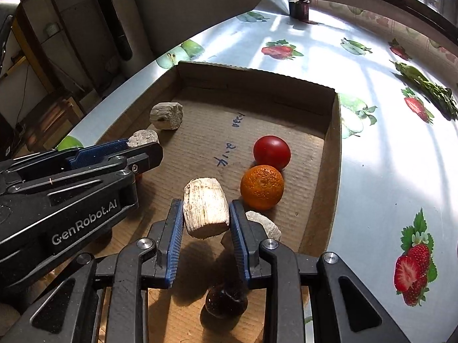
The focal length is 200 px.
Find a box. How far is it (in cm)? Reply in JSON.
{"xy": [235, 106], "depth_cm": 22.6}
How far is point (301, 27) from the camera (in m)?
0.37
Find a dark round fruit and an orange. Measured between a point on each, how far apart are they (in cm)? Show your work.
Dark round fruit: pixel (226, 300), depth ~ 9.7 cm
Orange: pixel (261, 184), depth ~ 13.5 cm
Difference in the image plane ~ 7.1 cm
Depth difference = 13.5 - 9.7 = 3.8 cm
Straight-line distance = sqrt(difference in the image plane**2 + depth difference**2) = sqrt(7.1**2 + 3.8**2) = 8.1 cm
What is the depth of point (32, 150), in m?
0.79
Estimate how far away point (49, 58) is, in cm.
123.2
